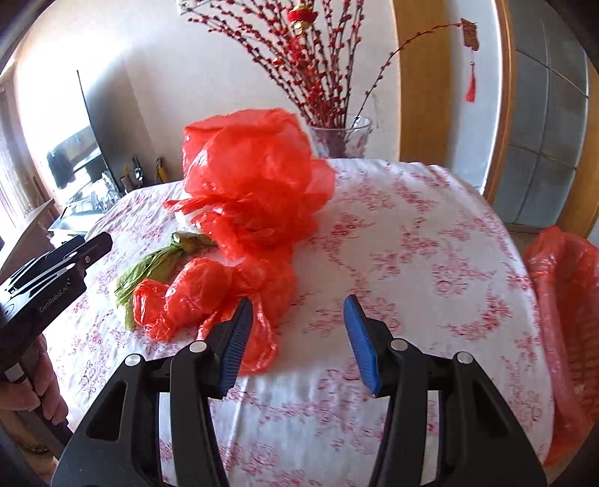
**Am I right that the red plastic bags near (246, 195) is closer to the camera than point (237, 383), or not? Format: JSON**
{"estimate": false}

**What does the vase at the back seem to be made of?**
Clear glass

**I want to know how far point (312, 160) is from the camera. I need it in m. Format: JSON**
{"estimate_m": 0.206}

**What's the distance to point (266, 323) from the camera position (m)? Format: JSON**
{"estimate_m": 0.150}

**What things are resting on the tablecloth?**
Red plastic bags, green leafy vegetable, vase of red-berried branches

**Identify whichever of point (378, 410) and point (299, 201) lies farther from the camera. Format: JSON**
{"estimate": "point (299, 201)"}

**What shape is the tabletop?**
Rounded

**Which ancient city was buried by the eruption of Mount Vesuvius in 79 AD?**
Pompeii

